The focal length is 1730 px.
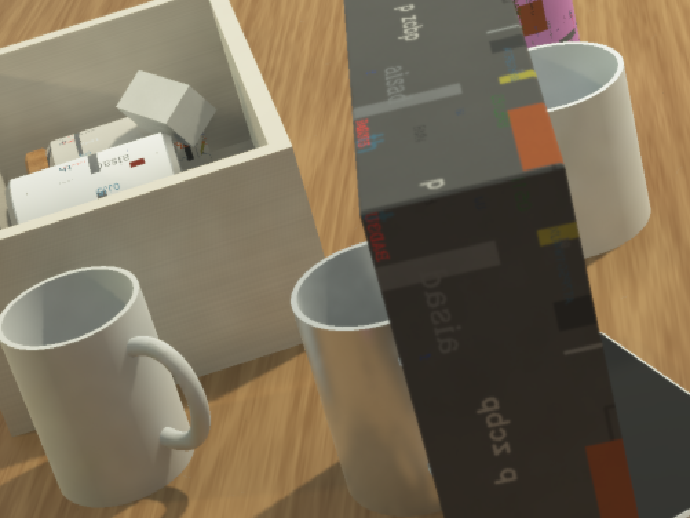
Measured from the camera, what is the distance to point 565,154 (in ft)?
3.155

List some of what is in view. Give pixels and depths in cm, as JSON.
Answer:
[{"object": "mug", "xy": [102, 386], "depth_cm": 86.4}, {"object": "block", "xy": [167, 108], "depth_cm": 110.3}, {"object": "box", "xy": [495, 310], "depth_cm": 46.1}]

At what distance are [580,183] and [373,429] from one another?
23.6cm

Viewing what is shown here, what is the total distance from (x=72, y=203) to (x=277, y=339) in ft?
0.569

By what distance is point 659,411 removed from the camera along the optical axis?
840 millimetres

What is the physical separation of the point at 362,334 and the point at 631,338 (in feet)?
0.644

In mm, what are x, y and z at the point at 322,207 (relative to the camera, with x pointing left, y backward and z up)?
(14, -1130, 34)

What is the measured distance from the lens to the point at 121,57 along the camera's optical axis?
119.6 cm

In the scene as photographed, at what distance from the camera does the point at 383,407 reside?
2.621 feet

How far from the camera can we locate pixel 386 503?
832 mm

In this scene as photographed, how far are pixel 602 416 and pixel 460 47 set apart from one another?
0.120 m

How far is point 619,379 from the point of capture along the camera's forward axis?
0.871m

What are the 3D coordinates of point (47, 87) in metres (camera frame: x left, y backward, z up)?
(0.206, -1.195, 0.119)

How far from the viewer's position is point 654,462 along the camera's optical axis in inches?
31.80

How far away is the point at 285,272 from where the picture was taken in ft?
3.175
